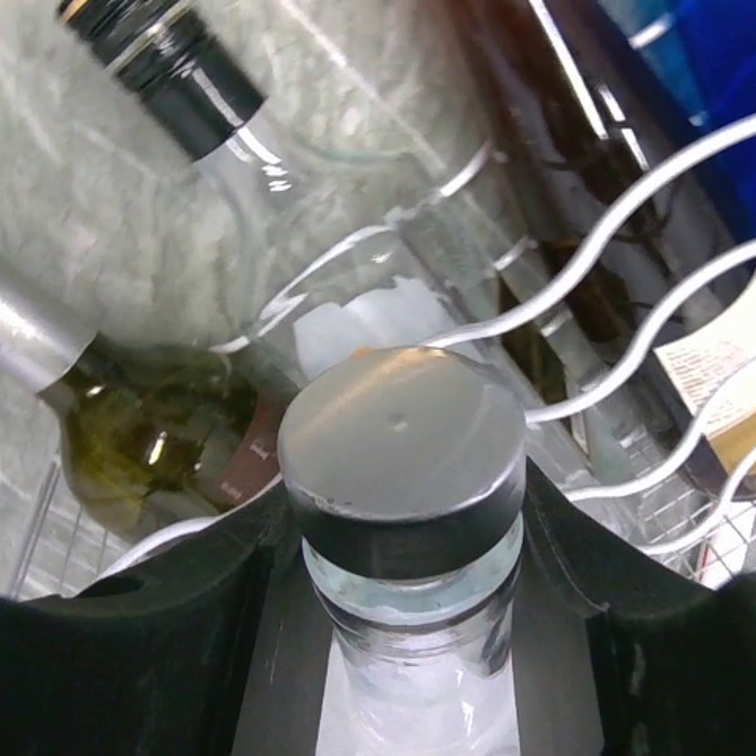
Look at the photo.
Operator: Does the round silver cap fit in 0.06 m of space side to side?
Robot: Yes.
Operator: The bottle located at (x=169, y=424) is how far from the camera? (Unit: m) Just the number.
Robot: 0.23
Operator: Quick check: how far is the round silver cap located at (x=400, y=433) from the bottle located at (x=169, y=424)? (Unit: m) Just the number.
Robot: 0.16
Operator: Find the distance between the round silver cap and the camera. (Unit: m) Just the number.
Robot: 0.09
